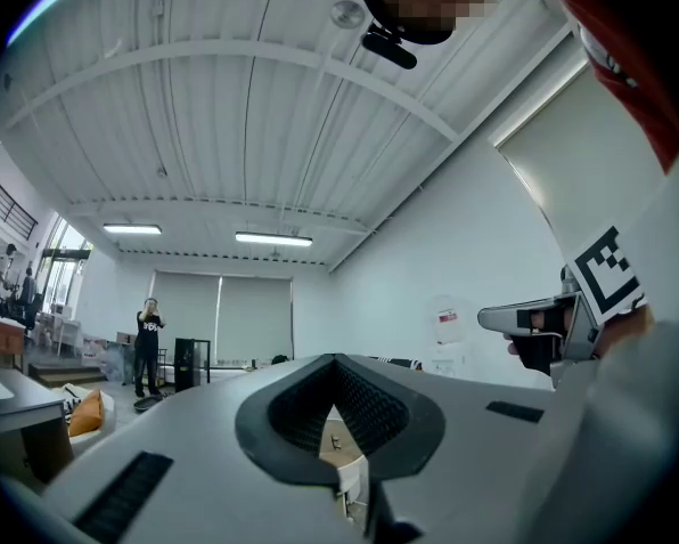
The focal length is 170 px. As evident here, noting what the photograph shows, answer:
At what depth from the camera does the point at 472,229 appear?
139.0 cm

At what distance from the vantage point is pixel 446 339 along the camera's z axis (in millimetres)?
1350

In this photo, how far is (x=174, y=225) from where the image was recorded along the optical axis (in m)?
2.088

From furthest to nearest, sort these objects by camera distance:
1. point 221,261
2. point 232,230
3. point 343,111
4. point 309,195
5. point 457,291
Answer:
point 221,261, point 232,230, point 309,195, point 457,291, point 343,111

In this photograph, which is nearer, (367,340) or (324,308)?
(367,340)

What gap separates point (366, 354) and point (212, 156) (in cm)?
348.3

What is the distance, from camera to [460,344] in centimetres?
127.5

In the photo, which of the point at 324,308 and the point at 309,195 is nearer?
the point at 309,195

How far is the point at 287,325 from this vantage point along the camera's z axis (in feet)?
12.187

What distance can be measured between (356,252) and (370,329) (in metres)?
1.462

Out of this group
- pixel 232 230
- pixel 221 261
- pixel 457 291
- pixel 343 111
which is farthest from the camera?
pixel 221 261

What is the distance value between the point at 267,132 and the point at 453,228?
6.777 ft

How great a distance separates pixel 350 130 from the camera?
1.363 metres

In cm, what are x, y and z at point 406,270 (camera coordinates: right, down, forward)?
(87.1, -1.3, 217.6)

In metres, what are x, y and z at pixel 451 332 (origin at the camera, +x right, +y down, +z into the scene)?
(0.991, 0.535, 1.335)

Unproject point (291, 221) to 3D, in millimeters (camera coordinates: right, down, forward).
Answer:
(-672, -700, 2281)

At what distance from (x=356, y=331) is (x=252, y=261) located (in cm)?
269.4

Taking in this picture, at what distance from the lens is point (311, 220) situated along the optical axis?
7.912 feet

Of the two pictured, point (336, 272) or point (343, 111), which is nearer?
point (343, 111)

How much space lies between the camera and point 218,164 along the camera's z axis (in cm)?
143.4

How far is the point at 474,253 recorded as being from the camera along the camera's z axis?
54.08 inches

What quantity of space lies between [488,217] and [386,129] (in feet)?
4.124

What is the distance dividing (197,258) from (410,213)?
13.742 feet
